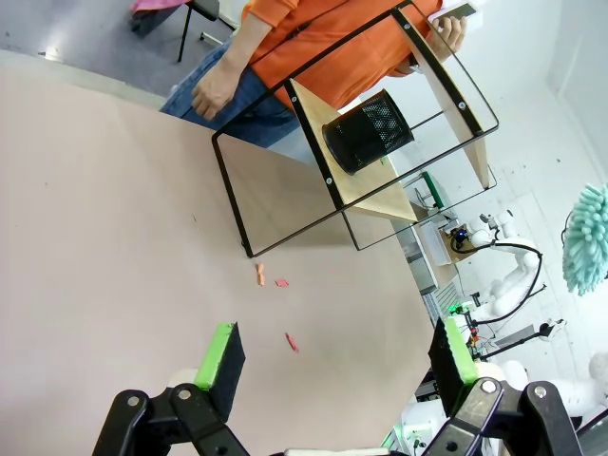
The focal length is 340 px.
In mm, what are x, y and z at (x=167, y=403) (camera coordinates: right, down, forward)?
(-44, 55, 96)

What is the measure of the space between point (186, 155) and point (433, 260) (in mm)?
2009

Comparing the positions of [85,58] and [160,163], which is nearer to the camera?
[160,163]

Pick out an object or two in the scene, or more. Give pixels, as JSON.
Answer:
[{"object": "shelf", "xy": [380, 195]}, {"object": "mesh cup", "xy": [370, 131]}]

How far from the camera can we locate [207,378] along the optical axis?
10.8cm

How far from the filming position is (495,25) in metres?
2.368

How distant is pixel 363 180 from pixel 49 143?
1.377ft

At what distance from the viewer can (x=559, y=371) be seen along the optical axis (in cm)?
316.5

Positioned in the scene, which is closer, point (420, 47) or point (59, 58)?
point (420, 47)

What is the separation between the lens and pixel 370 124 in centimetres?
41.6

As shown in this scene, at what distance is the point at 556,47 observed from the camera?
2.719m

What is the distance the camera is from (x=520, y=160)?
142.79 inches

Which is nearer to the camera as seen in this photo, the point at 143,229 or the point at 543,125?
the point at 143,229

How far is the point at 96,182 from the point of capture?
0.315m

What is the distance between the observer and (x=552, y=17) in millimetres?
2255

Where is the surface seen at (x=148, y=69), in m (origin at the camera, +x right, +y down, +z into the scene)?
(-0.780, -0.821, 1.472)

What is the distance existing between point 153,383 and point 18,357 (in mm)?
130

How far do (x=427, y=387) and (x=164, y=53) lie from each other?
2.587 m
